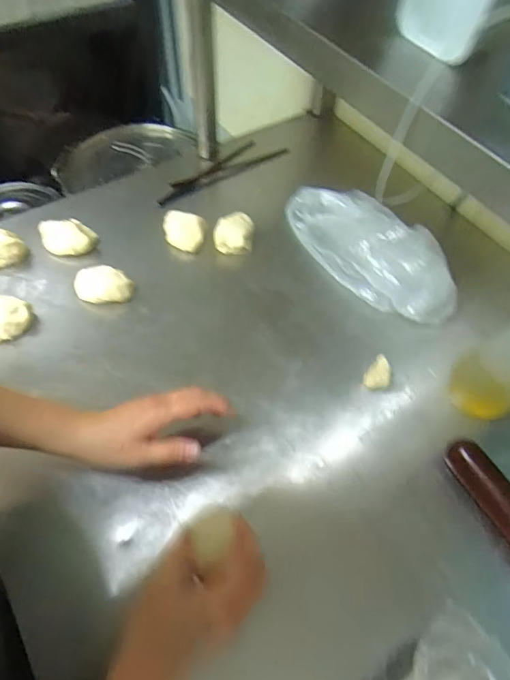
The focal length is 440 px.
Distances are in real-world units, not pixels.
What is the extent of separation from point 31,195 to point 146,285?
0.955 m

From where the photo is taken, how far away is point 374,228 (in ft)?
1.970

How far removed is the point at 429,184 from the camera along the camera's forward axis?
0.705 metres

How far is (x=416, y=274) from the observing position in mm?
575

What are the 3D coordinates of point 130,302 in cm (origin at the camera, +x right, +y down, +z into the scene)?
(-17.5, -5.2, 62.4)

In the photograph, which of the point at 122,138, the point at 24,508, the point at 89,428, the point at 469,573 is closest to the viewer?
the point at 89,428

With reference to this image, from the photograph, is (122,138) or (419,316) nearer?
(419,316)

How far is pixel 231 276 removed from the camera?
0.653 metres

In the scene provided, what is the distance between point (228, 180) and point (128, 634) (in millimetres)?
681

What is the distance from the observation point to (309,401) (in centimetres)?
58.3

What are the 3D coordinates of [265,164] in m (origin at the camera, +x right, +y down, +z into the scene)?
(0.019, -0.317, 0.800)

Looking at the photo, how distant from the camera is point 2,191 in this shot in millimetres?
1389

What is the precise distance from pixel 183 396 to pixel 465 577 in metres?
0.341

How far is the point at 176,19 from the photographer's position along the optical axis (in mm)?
1257

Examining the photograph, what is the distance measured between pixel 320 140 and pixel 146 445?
2.262 ft

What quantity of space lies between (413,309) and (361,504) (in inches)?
10.34

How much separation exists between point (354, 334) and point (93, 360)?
360 mm

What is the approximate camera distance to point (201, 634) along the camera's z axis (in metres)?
0.328

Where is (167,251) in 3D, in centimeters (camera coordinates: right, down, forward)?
(-13.6, -13.8, 68.6)

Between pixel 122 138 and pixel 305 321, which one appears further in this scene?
pixel 122 138

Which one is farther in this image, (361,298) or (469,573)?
(361,298)

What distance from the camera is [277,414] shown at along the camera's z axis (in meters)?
0.569

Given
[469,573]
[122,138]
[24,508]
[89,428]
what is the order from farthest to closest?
1. [122,138]
2. [24,508]
3. [469,573]
4. [89,428]
